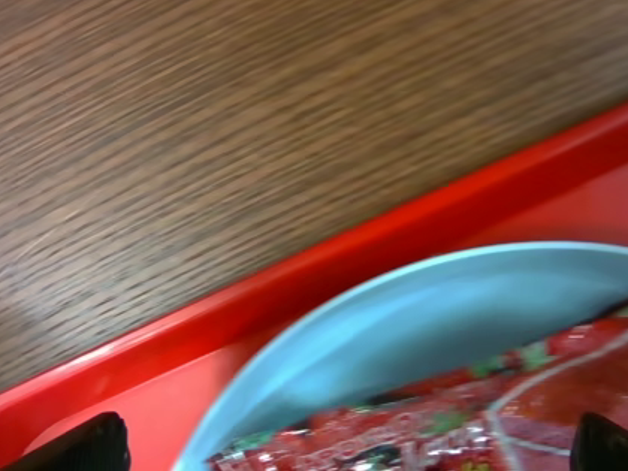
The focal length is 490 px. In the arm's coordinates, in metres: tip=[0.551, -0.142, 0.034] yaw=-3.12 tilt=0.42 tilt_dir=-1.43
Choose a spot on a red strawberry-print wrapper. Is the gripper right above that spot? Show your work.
Red strawberry-print wrapper: at (434, 459)
Going straight down, the gripper lands at: (355, 393)
Gap right in the image ≈ 0.021 m
Gap up in the image ≈ -0.014 m
Image right, in the arm's axes = (cos(yaw), sin(yaw)) = (cos(-3.12), sin(-3.12)) = (-1.000, -0.022)
Image up, in the arm's axes = (-sin(yaw), cos(yaw)) = (0.022, -1.000)
Move = gap right · image right + gap up · image up = 0.021 · (-1.000, -0.022) + (-0.014) · (0.022, -1.000) = (-0.021, 0.014) m
Goal = tip + move = (0.551, -0.142) + (-0.021, 0.014) = (0.530, -0.128) m
Distance to move = √((-0.021)² + 0.014²) = 0.025 m
Lined up (within 0.02 m)? 0.025 ≥ 0.02, so no
